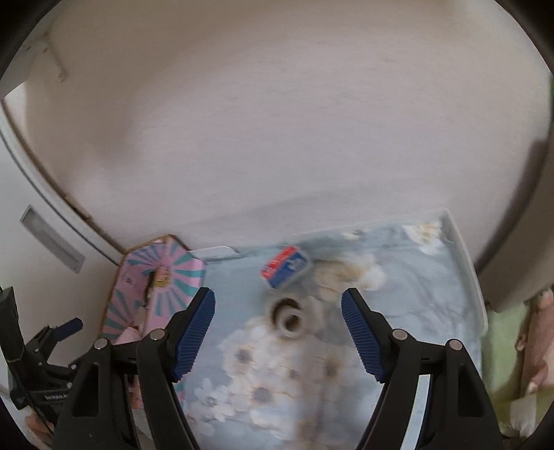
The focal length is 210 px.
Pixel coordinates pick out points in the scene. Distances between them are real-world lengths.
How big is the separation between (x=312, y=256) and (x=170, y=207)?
0.821ft

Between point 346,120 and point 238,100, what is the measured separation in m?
0.111

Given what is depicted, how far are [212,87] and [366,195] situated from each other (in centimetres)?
22.6

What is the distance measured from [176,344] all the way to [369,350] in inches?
2.97

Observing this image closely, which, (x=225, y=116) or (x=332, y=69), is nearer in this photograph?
(x=332, y=69)

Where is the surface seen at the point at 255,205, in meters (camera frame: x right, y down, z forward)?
(-0.032, -0.040, 0.293)

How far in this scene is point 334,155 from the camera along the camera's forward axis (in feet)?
0.733

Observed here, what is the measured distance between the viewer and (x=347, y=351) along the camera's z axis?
23.5 centimetres

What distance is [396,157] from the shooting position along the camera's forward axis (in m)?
0.212

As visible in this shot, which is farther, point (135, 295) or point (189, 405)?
point (135, 295)

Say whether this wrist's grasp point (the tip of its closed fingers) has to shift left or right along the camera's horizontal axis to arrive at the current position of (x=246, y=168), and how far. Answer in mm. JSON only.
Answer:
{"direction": "left", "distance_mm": 39}

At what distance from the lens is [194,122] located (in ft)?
0.650

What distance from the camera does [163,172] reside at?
0.854ft

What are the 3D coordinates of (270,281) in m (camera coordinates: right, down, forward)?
(-0.011, 0.076, 0.337)

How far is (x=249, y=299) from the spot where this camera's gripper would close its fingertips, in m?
0.240

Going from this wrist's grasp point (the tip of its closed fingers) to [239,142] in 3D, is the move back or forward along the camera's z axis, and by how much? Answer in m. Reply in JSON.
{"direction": "forward", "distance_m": 0.090}

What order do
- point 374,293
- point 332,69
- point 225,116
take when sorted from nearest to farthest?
point 332,69, point 225,116, point 374,293

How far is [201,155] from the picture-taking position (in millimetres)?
233

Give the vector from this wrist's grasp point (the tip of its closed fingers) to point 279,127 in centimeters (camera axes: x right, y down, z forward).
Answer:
(0.1, -14.8, 7.5)

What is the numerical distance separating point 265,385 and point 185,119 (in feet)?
1.153

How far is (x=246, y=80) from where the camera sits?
0.165 metres

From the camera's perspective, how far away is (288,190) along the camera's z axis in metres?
0.268

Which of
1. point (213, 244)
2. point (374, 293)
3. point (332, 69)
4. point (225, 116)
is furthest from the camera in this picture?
point (213, 244)

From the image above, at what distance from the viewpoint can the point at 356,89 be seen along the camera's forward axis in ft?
0.527

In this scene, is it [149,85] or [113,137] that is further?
[113,137]

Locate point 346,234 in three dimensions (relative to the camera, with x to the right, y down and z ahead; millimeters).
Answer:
(106, 0, 320)

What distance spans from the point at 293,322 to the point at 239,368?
113 mm
